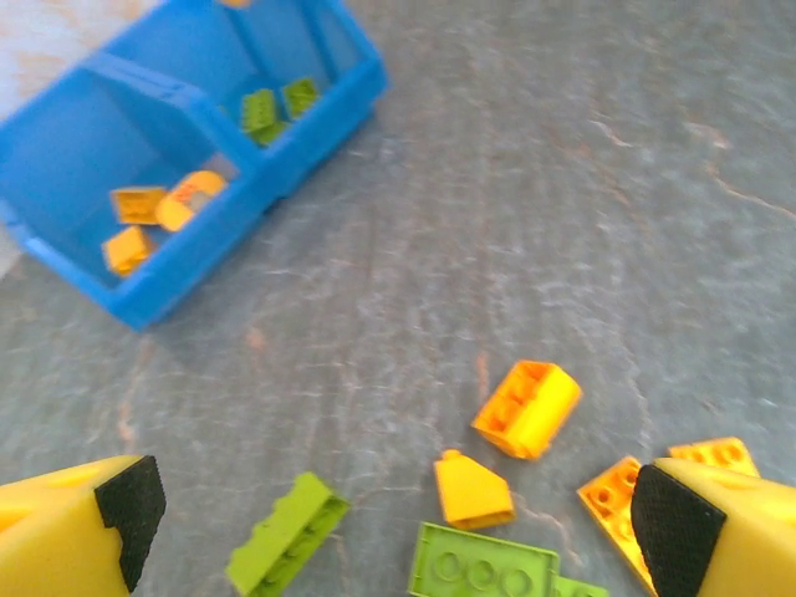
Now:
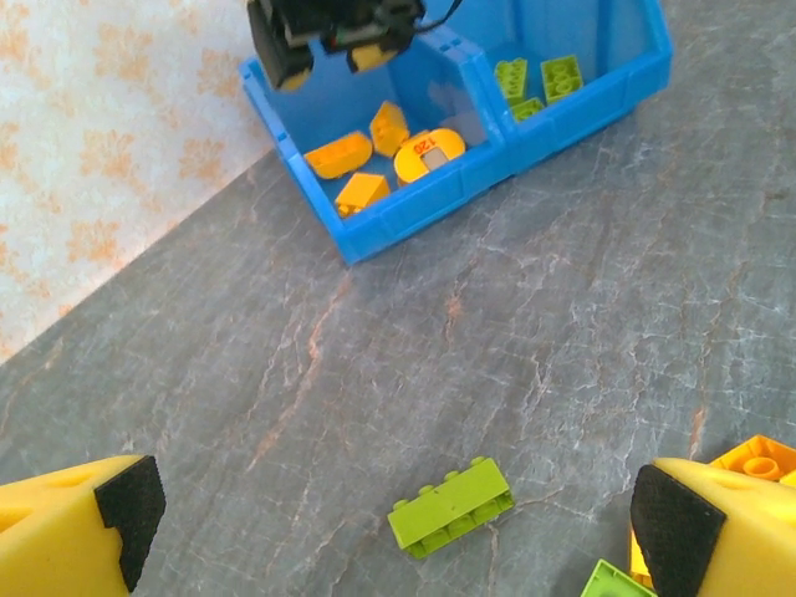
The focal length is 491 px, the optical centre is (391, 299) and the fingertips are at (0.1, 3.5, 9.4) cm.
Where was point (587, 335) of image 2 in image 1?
[378, 323]
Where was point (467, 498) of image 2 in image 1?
[295, 519]
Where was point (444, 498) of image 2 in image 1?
[275, 528]
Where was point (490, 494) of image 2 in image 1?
[315, 505]
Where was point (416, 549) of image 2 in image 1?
[266, 590]
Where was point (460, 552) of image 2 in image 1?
[313, 573]
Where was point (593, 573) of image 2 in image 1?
[421, 538]
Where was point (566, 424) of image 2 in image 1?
[378, 412]
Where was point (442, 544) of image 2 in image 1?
[294, 573]
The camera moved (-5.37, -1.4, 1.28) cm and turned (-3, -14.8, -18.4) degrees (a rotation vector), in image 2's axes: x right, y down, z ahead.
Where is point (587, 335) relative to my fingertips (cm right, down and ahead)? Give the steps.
Match in image 1: (378, 323)
Lens distortion: small
Corrected for the turn = (378, 323) rotated by (3, 14.8, 18.4) degrees = (502, 313)
Shift in x = 502 - 587 = -85 px
Pixels from centre = 502 - 391 = 111 px
Depth = (focal length * move right - pixels from centre * move ahead) / shift = (491 * (-5.37) - 111 * 1.28) / (-85) = (-2636.67 - 142.08) / (-85) = -2778.75 / (-85) = 32.7 cm
Right of the camera = (x - centre x) * depth / focal length = (587 - 391) * 32.7 / 491 = 13.1 cm
Down from the camera = (y - centre y) * depth / focal length = (335 - 299) * 32.7 / 491 = 2.4 cm
From the fingertips = (right, down, depth) - fingertips = (13.1, 2.4, 32.7) - (0.1, 3.5, 9.4) = (13.0, -1.1, 23.3) cm
Would the fingertips close on that exact spot? no
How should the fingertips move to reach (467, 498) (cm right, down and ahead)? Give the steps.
Match in image 1: (295, 519)
Lens distortion: small
Corrected for the turn = (295, 519) rotated by (3, 14.8, 18.4) degrees = (365, 463)
Shift in x = 365 - 467 = -102 px
Pixels from centre = 365 - 391 = -26 px
Depth = (focal length * move right - pixels from centre * move ahead) / shift = (491 * (-5.37) - (-26) * 1.28) / (-102) = (-2636.67 - (-33.28)) / (-102) = -2603.39 / (-102) = 25.5 cm
Right of the camera = (x - centre x) * depth / focal length = (467 - 391) * 25.5 / 491 = 3.9 cm
Down from the camera = (y - centre y) * depth / focal length = (498 - 299) * 25.5 / 491 = 10.3 cm
From the fingertips = (right, down, depth) - fingertips = (3.9, 10.3, 25.5) - (0.1, 3.5, 9.4) = (3.8, 6.8, 16.1) cm
Would the fingertips close on that exact spot? no
